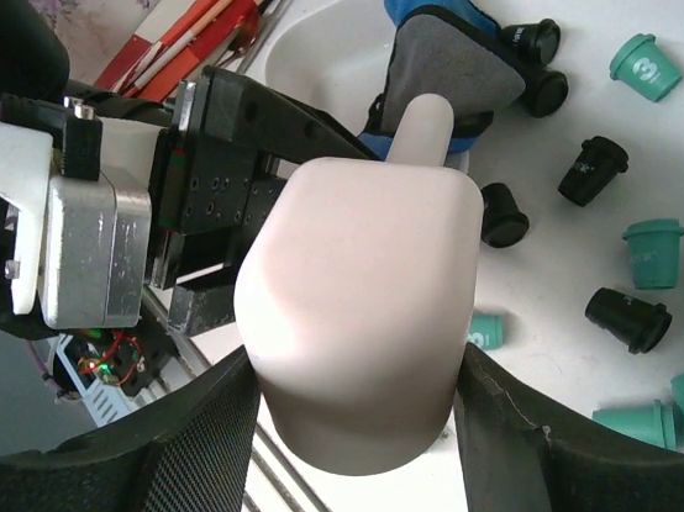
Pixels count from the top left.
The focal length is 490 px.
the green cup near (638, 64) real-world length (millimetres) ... 47
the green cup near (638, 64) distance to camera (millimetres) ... 346
